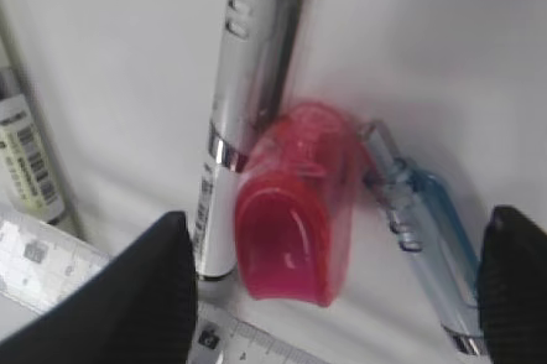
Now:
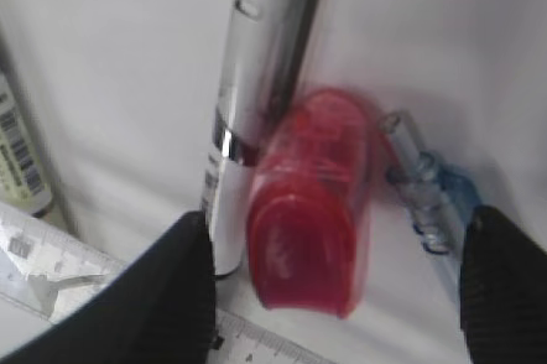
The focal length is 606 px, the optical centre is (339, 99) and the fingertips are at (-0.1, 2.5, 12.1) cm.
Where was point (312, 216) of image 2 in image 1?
[291, 208]
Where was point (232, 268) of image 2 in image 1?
[226, 270]
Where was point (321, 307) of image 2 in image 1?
[301, 296]
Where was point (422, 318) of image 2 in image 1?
[400, 315]
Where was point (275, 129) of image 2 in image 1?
[261, 135]
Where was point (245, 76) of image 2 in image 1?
[235, 89]
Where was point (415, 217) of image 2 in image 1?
[390, 217]
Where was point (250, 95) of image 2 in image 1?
[240, 107]
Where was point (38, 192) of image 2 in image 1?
[52, 202]
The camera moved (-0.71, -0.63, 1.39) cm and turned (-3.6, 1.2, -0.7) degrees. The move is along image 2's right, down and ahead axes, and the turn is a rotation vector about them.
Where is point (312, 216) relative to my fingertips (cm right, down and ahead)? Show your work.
In image 1: (291, 208)
Lens distortion: small
Without the rotation = (291, 208) rotated by (3.6, -1.2, 0.7) degrees = (278, 169)
Disparity in y = 169 - 216 = -47 px
Pixels from centre = 169 - 99 = 70 px
Depth = (focal length · move down - pixels from centre · move ahead) / disparity = (606 · (-0.63) - 70 · 1.39) / (-47) = (-381.78 - 97.3) / (-47) = -479.08 / (-47) = 10.2 cm
Right of the camera = (x - centre x) · depth / focal length = (312 - 339) · 10.2 / 606 = -0.5 cm
Down from the camera = (y - centre y) · depth / focal length = (216 - 99) · 10.2 / 606 = 2.0 cm
Offset = (right, down, depth) - fingertips = (-0.5, 2.0, 10.2) - (-0.1, 2.5, 12.1) = (-0.4, -0.5, -1.9) cm
Would the fingertips close on that exact spot? maybe
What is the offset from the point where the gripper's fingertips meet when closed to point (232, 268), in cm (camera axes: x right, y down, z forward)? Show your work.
In image 1: (226, 270)
Lens distortion: small
Without the rotation = (226, 270) rotated by (3.6, -1.2, 0.7) degrees = (213, 229)
Disparity in y = 229 - 268 = -39 px
Pixels from centre = 229 - 99 = 130 px
Depth = (focal length · move down - pixels from centre · move ahead) / disparity = (606 · (-0.63) - 130 · 1.39) / (-39) = (-381.78 - 180.7) / (-39) = -562.48 / (-39) = 14.4 cm
Right of the camera = (x - centre x) · depth / focal length = (232 - 339) · 14.4 / 606 = -2.5 cm
Down from the camera = (y - centre y) · depth / focal length = (268 - 99) · 14.4 / 606 = 4.0 cm
Offset = (right, down, depth) - fingertips = (-2.5, 4.0, 14.4) - (-0.1, 2.5, 12.1) = (-2.4, 1.5, 2.3) cm
Would the fingertips close on that exact spot? no
